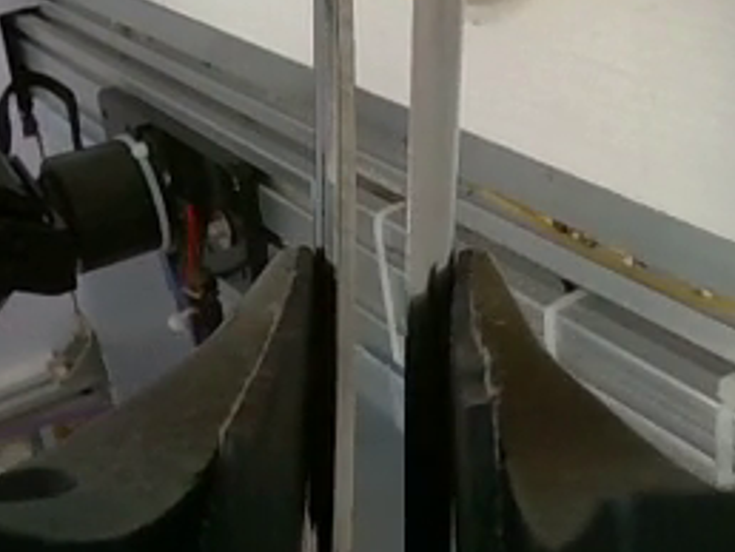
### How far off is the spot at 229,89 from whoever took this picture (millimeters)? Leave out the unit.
525

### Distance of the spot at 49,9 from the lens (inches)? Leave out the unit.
31.5

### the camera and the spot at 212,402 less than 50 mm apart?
No.

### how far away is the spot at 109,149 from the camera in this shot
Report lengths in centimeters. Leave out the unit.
57.6

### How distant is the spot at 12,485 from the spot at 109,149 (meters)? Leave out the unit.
0.520

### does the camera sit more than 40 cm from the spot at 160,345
Yes.

